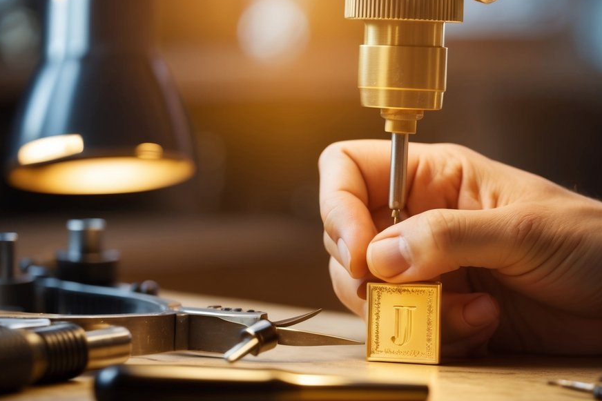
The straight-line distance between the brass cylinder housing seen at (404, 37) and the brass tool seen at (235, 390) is 16 centimeters.
